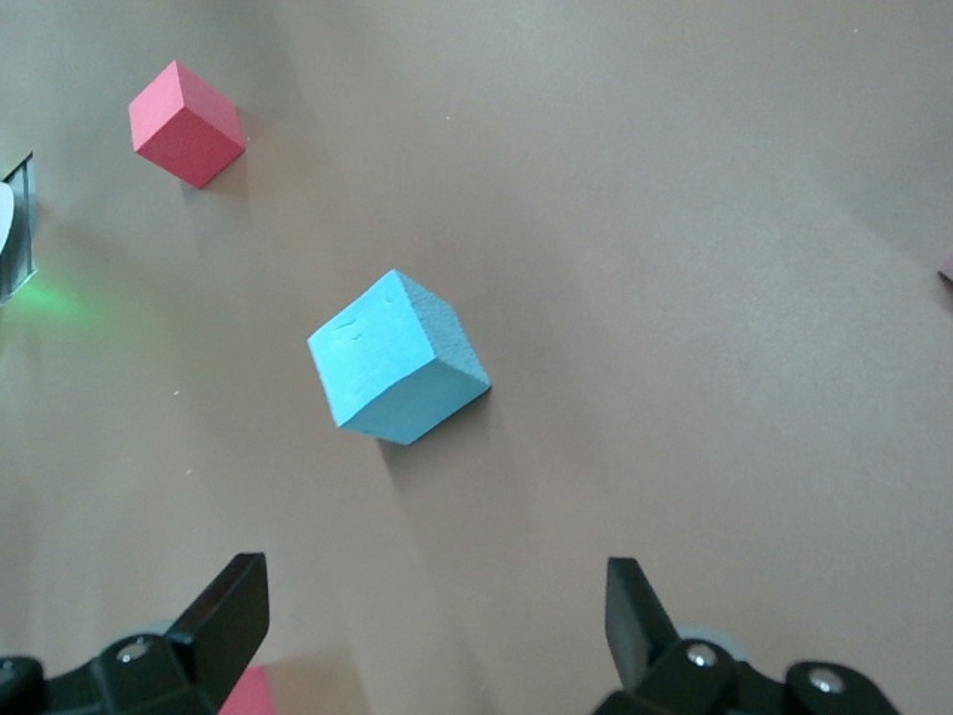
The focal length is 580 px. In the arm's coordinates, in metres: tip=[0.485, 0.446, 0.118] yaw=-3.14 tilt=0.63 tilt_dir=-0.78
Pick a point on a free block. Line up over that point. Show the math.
Free block: pixel (395, 358)
Where the gripper would land: (580, 557)
Gap right in the image ≈ -0.068 m
Gap up in the image ≈ 0.094 m
Image right, in the arm's axes = (cos(yaw), sin(yaw)) = (cos(-3.14), sin(-3.14)) = (-1.000, -0.002)
Image up, in the arm's axes = (-sin(yaw), cos(yaw)) = (0.002, -1.000)
Move = gap right · image right + gap up · image up = -0.068 · (-1.000, -0.002) + 0.094 · (0.002, -1.000) = (0.068, -0.094) m
Goal = tip + move = (0.485, 0.446) + (0.068, -0.094) = (0.553, 0.352) m
Length of the move = √(0.068² + (-0.094)²) = 0.116 m
Lined up already (within 0.02 m)? 0.116 ≥ 0.02, so no
